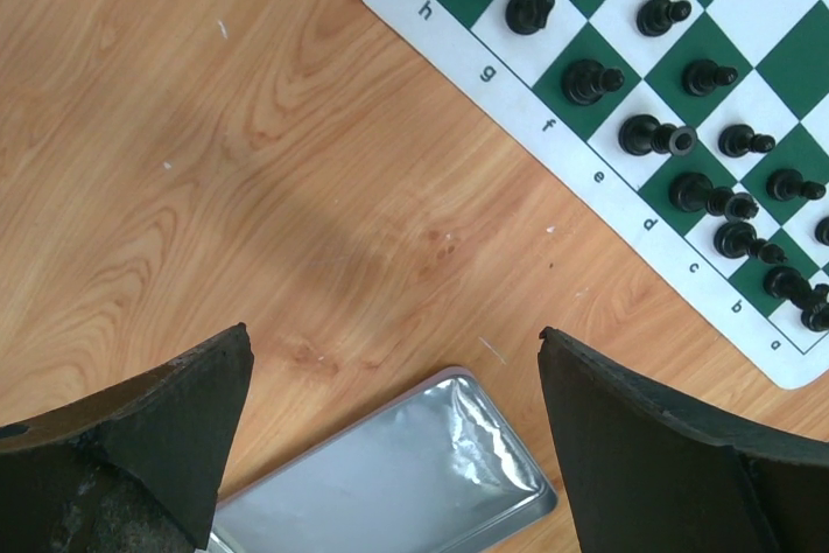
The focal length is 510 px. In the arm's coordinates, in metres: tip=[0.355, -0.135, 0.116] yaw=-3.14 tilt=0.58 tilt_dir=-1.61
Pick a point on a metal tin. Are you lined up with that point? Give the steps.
Metal tin: pixel (426, 482)
Where the gripper would land: (389, 249)
Error right in the picture ≈ 0.024 m
Error up in the picture ≈ -0.142 m
Picture right, in the arm's axes = (cos(yaw), sin(yaw)) = (cos(-3.14), sin(-3.14)) = (-1.000, -0.002)
Picture up, in the arm's axes = (-sin(yaw), cos(yaw)) = (0.002, -1.000)
Move = error right · picture right + error up · picture up = 0.024 · (-1.000, -0.002) + (-0.142) · (0.002, -1.000) = (-0.024, 0.142) m
Goal = tip + move = (0.355, -0.135) + (-0.024, 0.142) = (0.331, 0.007) m
Length of the move = √((-0.024)² + 0.142²) = 0.144 m
Lined up (within 0.02 m)? 0.144 ≥ 0.02, so no
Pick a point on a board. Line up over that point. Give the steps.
Board: pixel (800, 44)
Where the gripper would land: (389, 249)
Error right in the picture ≈ 0.185 m
Error up in the picture ≈ 0.098 m
Picture right, in the arm's axes = (cos(yaw), sin(yaw)) = (cos(-3.14), sin(-3.14)) = (-1.000, -0.002)
Picture up, in the arm's axes = (-sin(yaw), cos(yaw)) = (0.002, -1.000)
Move = error right · picture right + error up · picture up = 0.185 · (-1.000, -0.002) + 0.098 · (0.002, -1.000) = (-0.185, -0.098) m
Goal = tip + move = (0.355, -0.135) + (-0.185, -0.098) = (0.170, -0.233) m
Length of the move = √((-0.185)² + (-0.098)²) = 0.209 m
Lined up already (within 0.02 m)? 0.209 ≥ 0.02, so no
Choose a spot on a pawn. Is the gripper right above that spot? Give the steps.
Pawn: pixel (787, 186)
Where the gripper would land: (389, 249)
Error right in the picture ≈ 0.193 m
Error up in the picture ≈ 0.035 m
Picture right, in the arm's axes = (cos(yaw), sin(yaw)) = (cos(-3.14), sin(-3.14)) = (-1.000, -0.002)
Picture up, in the arm's axes = (-sin(yaw), cos(yaw)) = (0.002, -1.000)
Move = error right · picture right + error up · picture up = 0.193 · (-1.000, -0.002) + 0.035 · (0.002, -1.000) = (-0.193, -0.035) m
Goal = tip + move = (0.355, -0.135) + (-0.193, -0.035) = (0.162, -0.170) m
Length of the move = √((-0.193)² + (-0.035)²) = 0.196 m
Lined up (within 0.02 m)? 0.196 ≥ 0.02, so no
